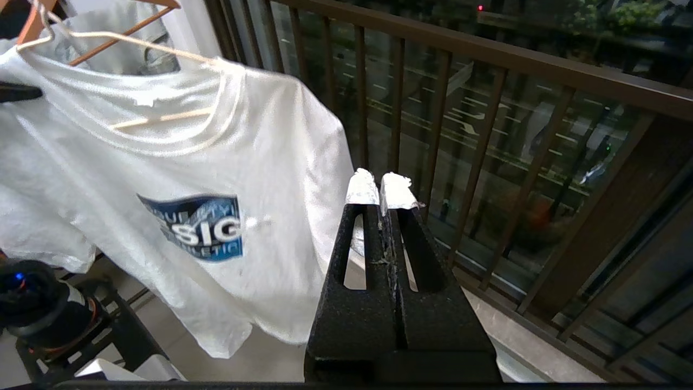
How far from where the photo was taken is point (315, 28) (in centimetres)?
94.9

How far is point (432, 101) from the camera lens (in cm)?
87.5

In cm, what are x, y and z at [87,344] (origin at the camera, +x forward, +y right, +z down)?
(57.6, -43.6, 24.8)

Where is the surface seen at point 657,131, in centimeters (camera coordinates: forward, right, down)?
(57.4, 51.2, -10.6)

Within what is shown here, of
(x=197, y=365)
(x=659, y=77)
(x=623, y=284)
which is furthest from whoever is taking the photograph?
(x=197, y=365)

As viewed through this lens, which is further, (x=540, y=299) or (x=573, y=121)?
(x=540, y=299)

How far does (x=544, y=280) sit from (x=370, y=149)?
63.7cm

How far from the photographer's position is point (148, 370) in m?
0.527

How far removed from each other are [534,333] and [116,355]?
3.444ft

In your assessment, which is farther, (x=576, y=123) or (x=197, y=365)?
(x=197, y=365)

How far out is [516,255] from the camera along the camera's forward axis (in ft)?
3.306

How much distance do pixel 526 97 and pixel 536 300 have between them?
2.062 feet

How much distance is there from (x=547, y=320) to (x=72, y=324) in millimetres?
1145

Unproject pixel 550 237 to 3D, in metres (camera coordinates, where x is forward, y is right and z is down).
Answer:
(0.891, 0.517, 0.108)

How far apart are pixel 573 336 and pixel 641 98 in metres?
0.728

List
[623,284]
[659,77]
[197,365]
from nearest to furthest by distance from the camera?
1. [659,77]
2. [623,284]
3. [197,365]

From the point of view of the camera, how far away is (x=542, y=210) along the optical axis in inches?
33.60

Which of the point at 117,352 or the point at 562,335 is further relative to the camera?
the point at 562,335

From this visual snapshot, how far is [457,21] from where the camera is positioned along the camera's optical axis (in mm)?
715

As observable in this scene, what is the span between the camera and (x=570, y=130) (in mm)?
682

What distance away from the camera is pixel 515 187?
0.868 m

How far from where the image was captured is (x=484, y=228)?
103.7 cm

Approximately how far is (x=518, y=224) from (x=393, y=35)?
1.903 ft
